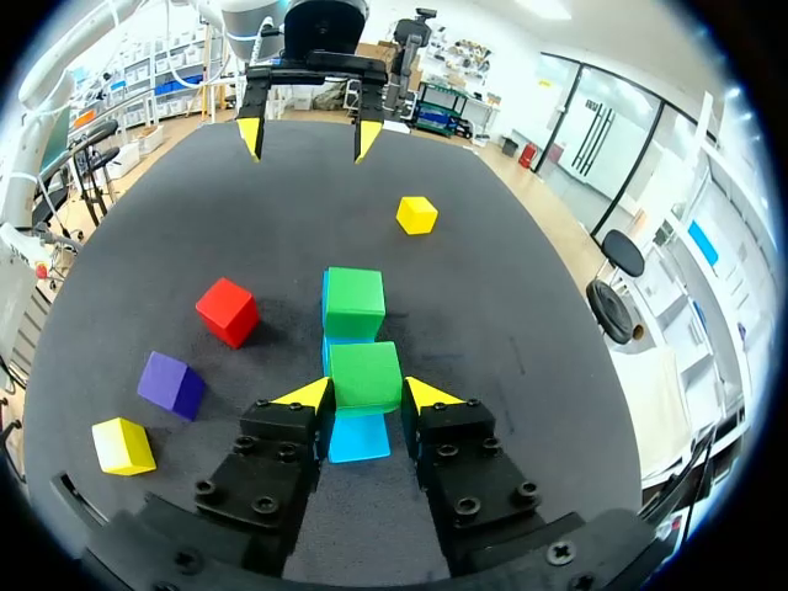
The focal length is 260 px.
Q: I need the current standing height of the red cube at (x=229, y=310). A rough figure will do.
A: 3 centimetres.
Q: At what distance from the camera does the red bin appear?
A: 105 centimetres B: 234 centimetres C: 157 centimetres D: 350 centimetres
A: D
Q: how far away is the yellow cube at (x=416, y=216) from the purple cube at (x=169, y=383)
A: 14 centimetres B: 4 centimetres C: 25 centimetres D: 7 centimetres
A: C
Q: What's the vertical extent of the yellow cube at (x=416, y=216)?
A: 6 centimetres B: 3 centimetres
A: B
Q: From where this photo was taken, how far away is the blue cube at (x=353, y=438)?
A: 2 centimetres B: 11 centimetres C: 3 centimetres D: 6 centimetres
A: B
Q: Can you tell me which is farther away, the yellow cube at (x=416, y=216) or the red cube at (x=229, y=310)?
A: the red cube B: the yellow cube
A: B
